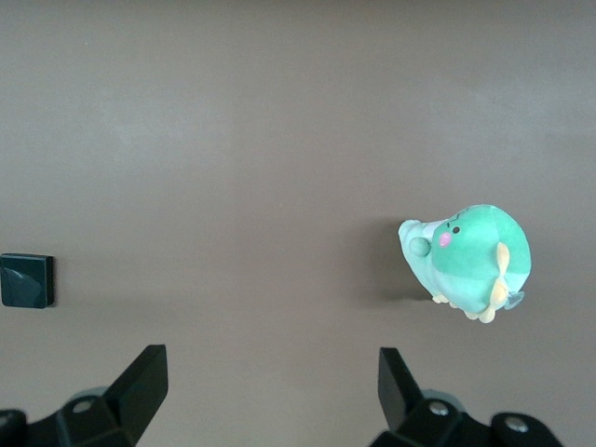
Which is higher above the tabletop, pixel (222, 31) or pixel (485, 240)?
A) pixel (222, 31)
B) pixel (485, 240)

B)

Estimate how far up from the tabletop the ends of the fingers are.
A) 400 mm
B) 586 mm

A)

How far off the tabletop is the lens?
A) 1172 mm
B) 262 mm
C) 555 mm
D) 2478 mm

C)

